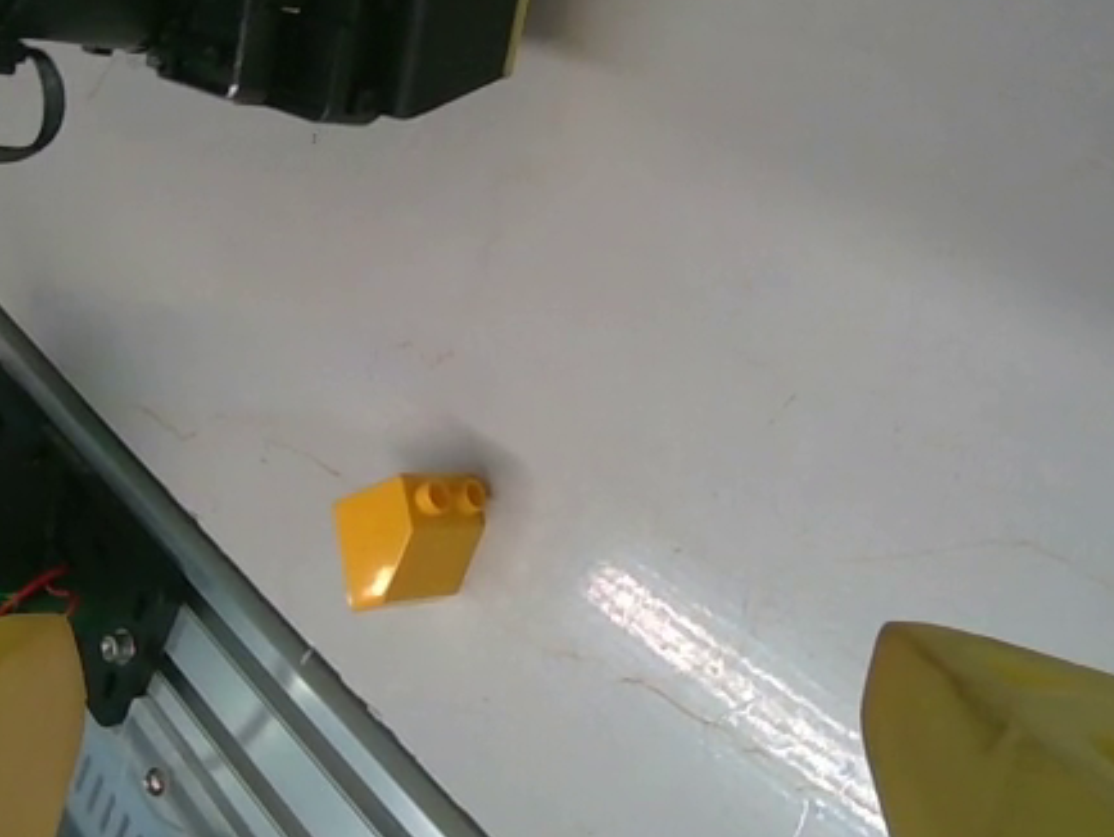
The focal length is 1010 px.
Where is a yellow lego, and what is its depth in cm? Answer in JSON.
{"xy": [409, 535], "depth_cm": 26.9}
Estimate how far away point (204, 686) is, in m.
0.37
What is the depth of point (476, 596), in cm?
29.1
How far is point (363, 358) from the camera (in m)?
0.33
